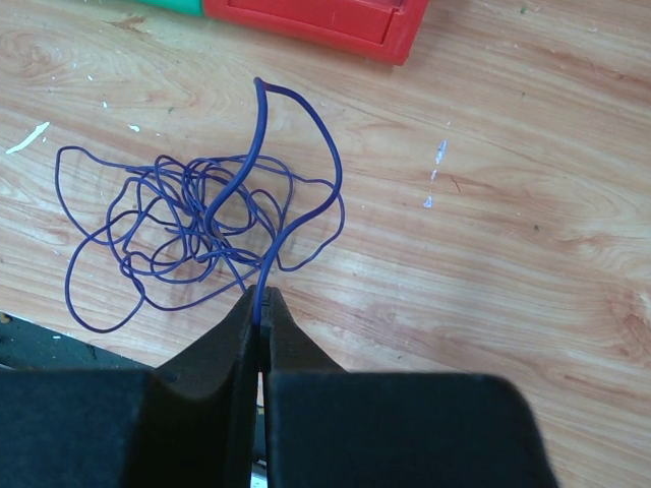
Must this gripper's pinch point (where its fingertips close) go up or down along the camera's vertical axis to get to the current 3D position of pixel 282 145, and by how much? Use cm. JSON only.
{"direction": "up", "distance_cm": 7.9}

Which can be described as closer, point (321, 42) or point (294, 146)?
point (321, 42)

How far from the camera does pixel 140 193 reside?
264 mm

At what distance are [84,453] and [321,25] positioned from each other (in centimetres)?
25.2

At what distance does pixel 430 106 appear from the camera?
274 millimetres

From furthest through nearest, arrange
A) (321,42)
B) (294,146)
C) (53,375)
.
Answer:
(294,146) > (321,42) > (53,375)

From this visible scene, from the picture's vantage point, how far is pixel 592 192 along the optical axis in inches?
10.78

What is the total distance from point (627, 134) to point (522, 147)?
62mm

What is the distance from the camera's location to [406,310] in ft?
0.869

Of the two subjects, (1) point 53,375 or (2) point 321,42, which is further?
(2) point 321,42

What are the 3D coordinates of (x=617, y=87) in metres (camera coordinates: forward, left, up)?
(0.279, -0.175, 0.094)

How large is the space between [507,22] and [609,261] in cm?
15.7

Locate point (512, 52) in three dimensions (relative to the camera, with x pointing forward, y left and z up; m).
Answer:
(0.279, -0.114, 0.118)

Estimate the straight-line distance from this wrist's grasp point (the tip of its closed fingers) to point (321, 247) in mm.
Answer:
120

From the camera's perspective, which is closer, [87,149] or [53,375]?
[53,375]

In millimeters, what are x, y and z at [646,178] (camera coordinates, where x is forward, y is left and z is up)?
(276, -188, 39)

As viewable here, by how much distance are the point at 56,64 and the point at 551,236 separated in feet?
1.079

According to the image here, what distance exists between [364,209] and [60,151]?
7.75 inches

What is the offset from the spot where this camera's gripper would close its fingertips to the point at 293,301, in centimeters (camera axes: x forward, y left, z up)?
(11.5, -0.1, -1.6)

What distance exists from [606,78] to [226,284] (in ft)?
0.858

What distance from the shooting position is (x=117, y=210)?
262 mm

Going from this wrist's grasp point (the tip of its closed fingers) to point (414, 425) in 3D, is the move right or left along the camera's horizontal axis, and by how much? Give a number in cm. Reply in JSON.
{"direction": "right", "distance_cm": 2.7}

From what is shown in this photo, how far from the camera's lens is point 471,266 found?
26.8 cm

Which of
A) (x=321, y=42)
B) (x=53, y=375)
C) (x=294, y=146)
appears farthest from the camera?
(x=294, y=146)

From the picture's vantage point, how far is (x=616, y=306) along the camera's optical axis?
269mm

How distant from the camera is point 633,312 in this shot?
0.884 ft

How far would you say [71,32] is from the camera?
27.0cm
